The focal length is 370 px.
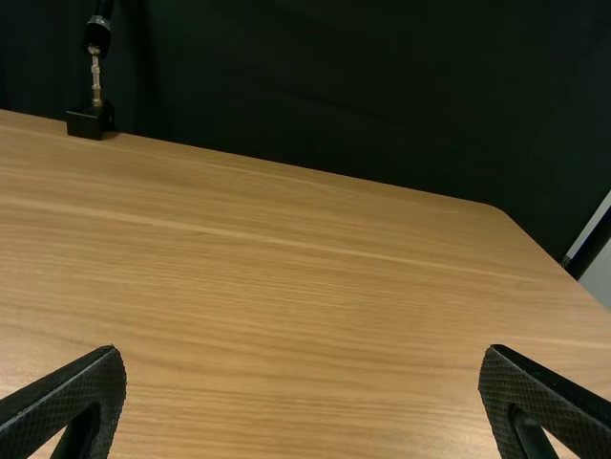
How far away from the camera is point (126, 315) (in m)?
0.288

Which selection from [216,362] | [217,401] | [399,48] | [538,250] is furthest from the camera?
[399,48]

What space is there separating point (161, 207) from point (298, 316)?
20.9 cm

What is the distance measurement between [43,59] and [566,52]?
2.850 feet

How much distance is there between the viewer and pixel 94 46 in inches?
20.18

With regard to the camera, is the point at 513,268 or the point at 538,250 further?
the point at 538,250

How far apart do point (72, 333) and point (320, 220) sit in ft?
0.998

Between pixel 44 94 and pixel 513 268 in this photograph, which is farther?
pixel 44 94

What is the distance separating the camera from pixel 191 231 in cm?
39.9

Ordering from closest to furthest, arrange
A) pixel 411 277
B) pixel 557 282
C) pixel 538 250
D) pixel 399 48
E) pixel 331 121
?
pixel 411 277
pixel 557 282
pixel 538 250
pixel 399 48
pixel 331 121

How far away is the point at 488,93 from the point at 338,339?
0.553m

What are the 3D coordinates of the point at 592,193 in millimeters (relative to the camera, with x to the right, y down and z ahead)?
(588, -76, 735)

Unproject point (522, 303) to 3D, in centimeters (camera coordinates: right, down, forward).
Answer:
(26.1, 8.4, 42.9)

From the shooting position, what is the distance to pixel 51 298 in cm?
28.4

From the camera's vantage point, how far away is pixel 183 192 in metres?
0.464

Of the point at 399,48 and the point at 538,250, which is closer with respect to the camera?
the point at 538,250

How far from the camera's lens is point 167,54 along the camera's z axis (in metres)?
0.615

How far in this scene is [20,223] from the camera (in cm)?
34.8

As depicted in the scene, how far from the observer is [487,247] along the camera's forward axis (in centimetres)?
53.0

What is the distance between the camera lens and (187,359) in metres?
0.267

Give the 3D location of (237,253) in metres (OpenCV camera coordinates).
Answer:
(-0.065, 0.023, 0.386)

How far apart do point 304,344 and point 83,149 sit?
41.0 cm

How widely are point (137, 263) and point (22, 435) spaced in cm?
29.4
